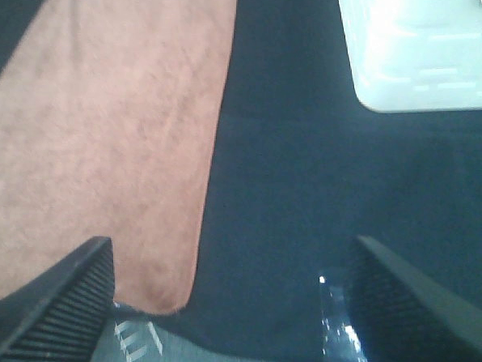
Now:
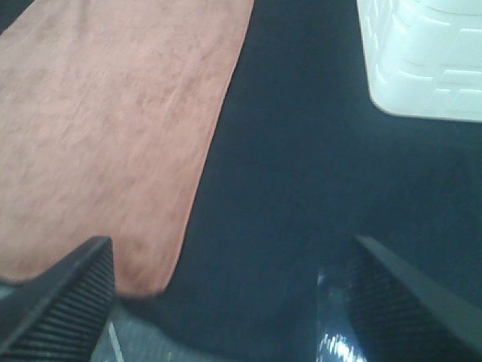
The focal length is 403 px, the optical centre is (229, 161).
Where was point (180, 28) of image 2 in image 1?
[169, 45]
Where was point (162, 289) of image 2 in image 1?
[184, 304]
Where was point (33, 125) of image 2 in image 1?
[48, 163]
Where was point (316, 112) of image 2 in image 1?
[306, 118]
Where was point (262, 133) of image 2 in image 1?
[257, 145]
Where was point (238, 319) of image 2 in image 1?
[253, 324]
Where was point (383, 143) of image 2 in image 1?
[371, 142]
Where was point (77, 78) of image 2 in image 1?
[80, 110]
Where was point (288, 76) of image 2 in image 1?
[276, 83]
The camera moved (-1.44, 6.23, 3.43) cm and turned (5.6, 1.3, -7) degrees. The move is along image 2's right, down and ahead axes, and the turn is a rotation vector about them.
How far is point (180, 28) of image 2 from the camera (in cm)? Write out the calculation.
Same point in image 1: (169, 45)
Lens distortion: small
Without the rotation = (169, 45) rotated by (-5.6, -1.3, 7) degrees = (173, 79)
Shift in y = 79 - 28 = 51 px
Pixels from centre = 79 - 161 = -82 px
Depth = (focal length × move down - pixels from centre × move ahead) / shift = (403 × 6.23 - (-82) × 3.43) / 51 = (2510.69 - (-281.26)) / 51 = 2791.95 / 51 = 54.7 cm
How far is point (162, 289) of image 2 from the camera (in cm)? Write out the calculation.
Same point in image 1: (184, 304)
Lens distortion: small
Without the rotation = (184, 304) rotated by (-5.6, -1.3, 7) degrees = (152, 343)
Shift in y = 343 - 289 = 54 px
Pixels from centre = 343 - 161 = 182 px
Depth = (focal length × move down - pixels from centre × move ahead) / shift = (403 × 6.23 - 182 × 3.43) / 54 = (2510.69 - 624.26) / 54 = 1886.43 / 54 = 34.9 cm
